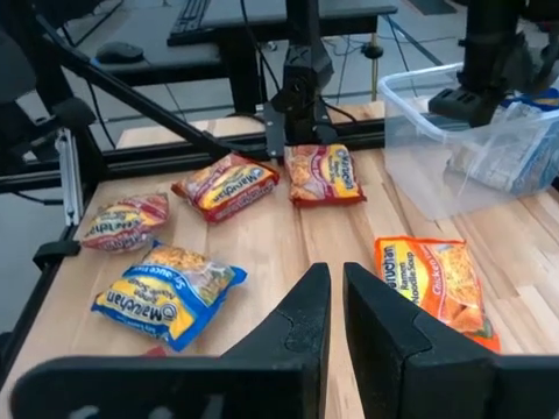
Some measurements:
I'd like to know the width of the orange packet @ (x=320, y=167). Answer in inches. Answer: 4.0 inches
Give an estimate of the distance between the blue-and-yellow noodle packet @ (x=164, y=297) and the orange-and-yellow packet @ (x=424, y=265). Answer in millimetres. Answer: 289 millimetres
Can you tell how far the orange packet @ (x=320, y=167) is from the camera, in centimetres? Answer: 59.2 centimetres
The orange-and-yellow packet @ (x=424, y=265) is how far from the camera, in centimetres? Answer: 42.8 centimetres
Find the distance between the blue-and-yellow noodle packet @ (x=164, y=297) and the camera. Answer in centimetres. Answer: 40.8 centimetres
